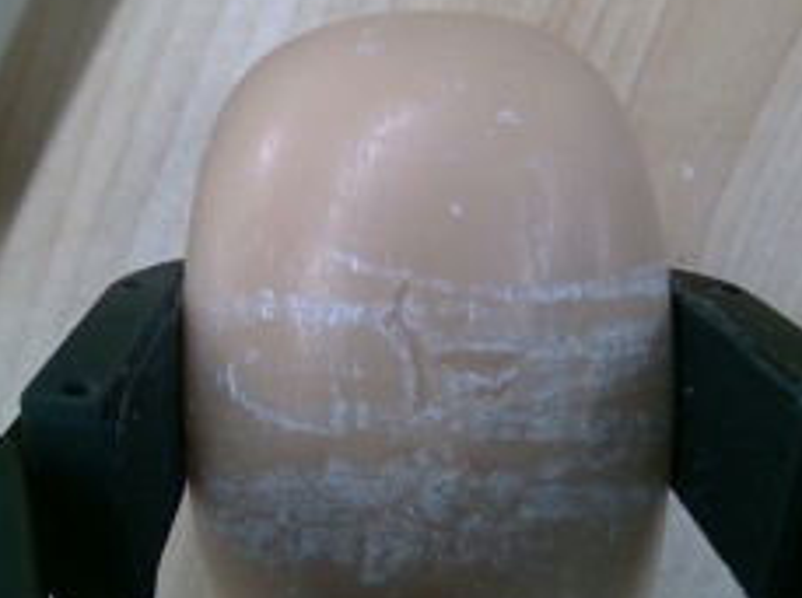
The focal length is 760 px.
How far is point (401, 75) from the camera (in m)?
0.071
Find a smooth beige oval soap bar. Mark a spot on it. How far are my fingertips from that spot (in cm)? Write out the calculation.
Where the fingertips would meet: pixel (408, 358), depth: about 11.4 cm
Smooth beige oval soap bar: pixel (429, 368), depth: about 6.8 cm
Ahead = object depth - fingertip depth = 6.8 - 11.4 = -4.6 cm
Right of the fingertips: about -0.2 cm
Down from the fingertips: about -0.2 cm
Distance = sqrt(ahead^2 + right^2 + down^2) = sqrt((-4.6)^2 + (-0.2)^2 + (-0.2)^2) = 4.6 cm
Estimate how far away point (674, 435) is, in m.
0.081
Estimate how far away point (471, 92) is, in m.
0.071
